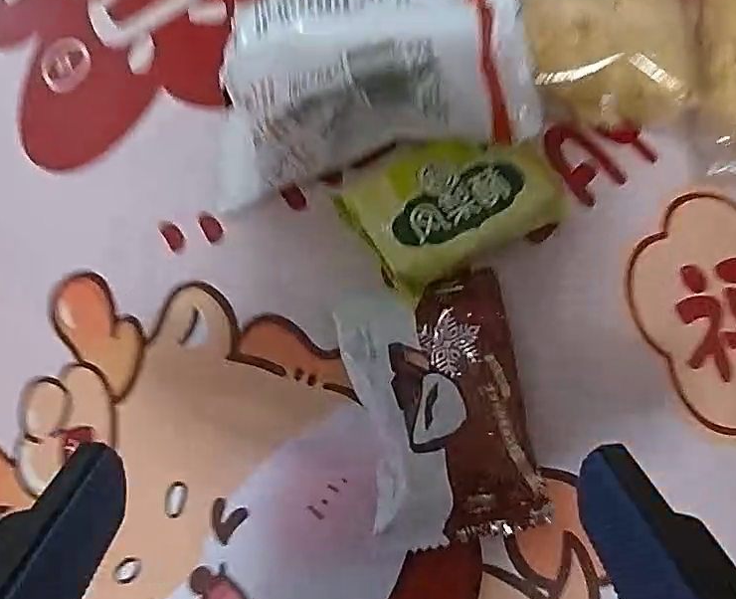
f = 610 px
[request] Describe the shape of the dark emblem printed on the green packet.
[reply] It is a rounded, elongated oval-like shape with white characters inside.
[request] Depth-wise, which is further back, pixel (100, 352) or pixel (31, 531)?
[reply] pixel (100, 352)
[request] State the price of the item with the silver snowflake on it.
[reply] Can't tell from the photo.
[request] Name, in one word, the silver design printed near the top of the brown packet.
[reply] Snowflake
[request] Tell me the distance between the camera and the brown bar near (478, 408). Give it in cm.
[reply] 17.1 centimetres
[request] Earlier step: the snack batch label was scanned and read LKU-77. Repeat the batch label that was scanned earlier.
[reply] LKU-77
